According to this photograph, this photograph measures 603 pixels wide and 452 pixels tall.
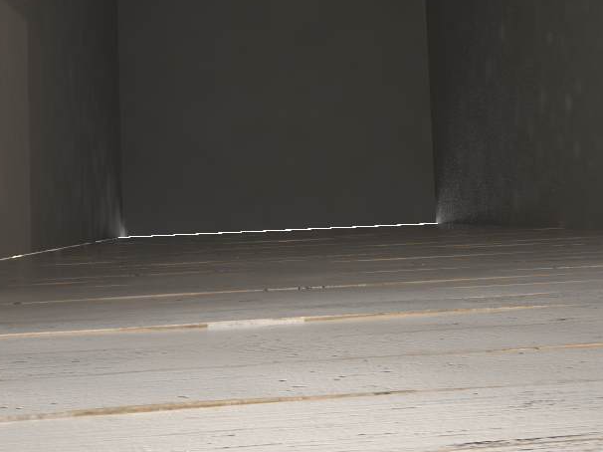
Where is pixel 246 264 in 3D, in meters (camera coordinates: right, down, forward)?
(-0.15, 0.10, 2.47)

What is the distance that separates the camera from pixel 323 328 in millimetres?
1055

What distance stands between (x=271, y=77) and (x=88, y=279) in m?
5.50

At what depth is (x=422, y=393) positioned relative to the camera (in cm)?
65

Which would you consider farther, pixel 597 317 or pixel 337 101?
pixel 337 101

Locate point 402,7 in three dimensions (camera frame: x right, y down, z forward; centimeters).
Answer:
(88, -190, 752)

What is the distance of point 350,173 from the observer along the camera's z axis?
296 inches

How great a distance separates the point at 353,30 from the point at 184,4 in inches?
57.4

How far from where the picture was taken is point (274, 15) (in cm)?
744

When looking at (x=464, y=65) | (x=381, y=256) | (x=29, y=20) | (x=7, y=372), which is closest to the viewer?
(x=7, y=372)

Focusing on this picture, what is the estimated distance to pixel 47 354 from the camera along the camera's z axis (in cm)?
94

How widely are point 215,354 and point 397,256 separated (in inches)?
65.9

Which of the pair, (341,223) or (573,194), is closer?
(573,194)

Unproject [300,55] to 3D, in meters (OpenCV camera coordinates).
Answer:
(-0.01, -1.46, 7.46)

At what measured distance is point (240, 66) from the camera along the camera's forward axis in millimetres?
7425

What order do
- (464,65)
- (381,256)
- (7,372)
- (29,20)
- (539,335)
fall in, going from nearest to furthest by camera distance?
1. (7,372)
2. (539,335)
3. (381,256)
4. (29,20)
5. (464,65)

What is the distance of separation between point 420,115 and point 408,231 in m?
2.57

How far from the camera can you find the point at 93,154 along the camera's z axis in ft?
19.4

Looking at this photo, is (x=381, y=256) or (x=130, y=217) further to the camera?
(x=130, y=217)

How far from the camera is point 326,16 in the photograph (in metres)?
7.47

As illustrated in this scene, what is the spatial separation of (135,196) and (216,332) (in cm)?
645

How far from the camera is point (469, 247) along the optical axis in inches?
114

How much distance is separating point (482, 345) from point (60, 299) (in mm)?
962
